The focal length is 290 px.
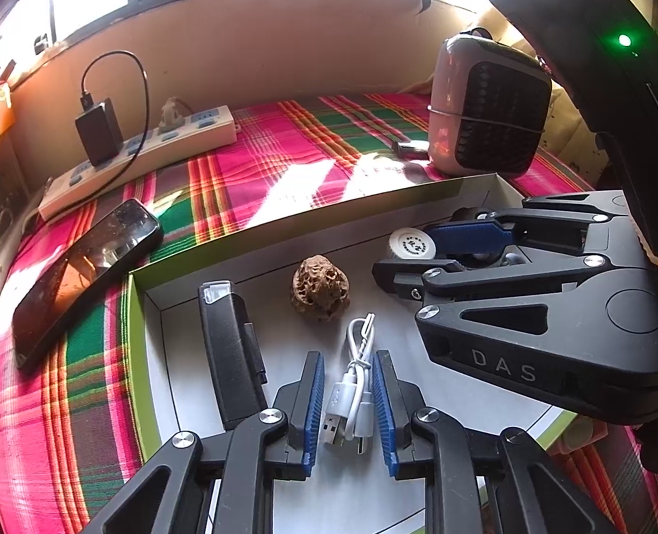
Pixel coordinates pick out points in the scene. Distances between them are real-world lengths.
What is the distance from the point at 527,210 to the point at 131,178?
1.103 ft

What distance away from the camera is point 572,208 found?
0.340ft

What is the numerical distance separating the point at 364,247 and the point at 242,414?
116mm

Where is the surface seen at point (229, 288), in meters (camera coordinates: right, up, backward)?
(-0.043, -0.009, -0.121)

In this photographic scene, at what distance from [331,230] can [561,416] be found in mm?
163

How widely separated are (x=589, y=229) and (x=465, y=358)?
76 millimetres

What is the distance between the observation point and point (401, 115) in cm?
34.0

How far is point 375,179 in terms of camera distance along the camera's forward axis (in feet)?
0.735

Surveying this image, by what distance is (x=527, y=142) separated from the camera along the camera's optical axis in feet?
0.648

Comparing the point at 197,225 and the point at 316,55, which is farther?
the point at 316,55

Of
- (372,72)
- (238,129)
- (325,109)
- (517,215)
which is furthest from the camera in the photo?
(372,72)

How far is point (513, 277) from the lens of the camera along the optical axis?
75 mm

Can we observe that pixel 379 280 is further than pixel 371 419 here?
Yes

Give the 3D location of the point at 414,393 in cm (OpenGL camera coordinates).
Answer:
(2.7, -4.1, -8.5)

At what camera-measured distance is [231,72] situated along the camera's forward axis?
0.331 metres

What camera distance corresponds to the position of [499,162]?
21.4 centimetres

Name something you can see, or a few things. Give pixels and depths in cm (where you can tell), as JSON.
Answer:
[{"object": "white cable", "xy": [354, 385]}, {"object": "box", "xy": [272, 230], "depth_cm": 14.0}, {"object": "walnut", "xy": [320, 294], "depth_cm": 12.1}, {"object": "black lighter", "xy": [229, 352], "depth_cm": 10.3}]

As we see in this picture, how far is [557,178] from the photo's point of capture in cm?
27.1
